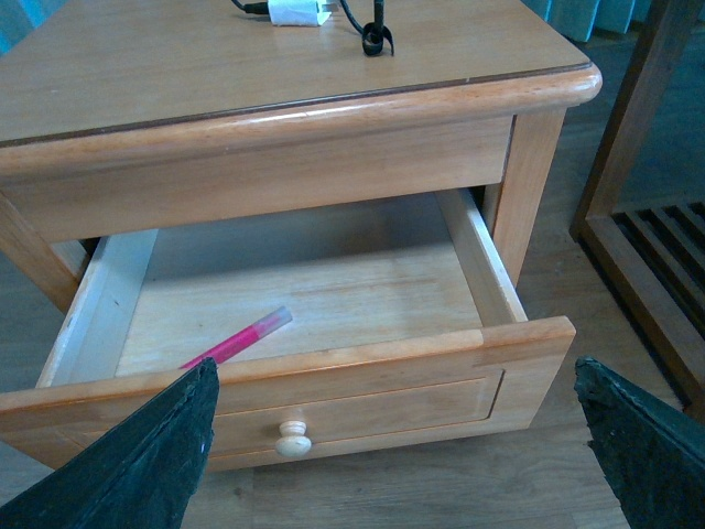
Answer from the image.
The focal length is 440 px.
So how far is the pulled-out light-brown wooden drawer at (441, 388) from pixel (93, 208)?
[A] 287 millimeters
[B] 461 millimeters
A
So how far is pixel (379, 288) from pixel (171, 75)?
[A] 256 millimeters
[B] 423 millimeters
A
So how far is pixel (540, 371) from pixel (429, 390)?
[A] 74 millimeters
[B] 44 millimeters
A
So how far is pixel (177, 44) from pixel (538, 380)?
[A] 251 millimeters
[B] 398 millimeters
B
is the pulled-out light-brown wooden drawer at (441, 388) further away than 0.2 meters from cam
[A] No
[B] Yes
B
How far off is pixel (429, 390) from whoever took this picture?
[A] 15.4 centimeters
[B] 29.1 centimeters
B
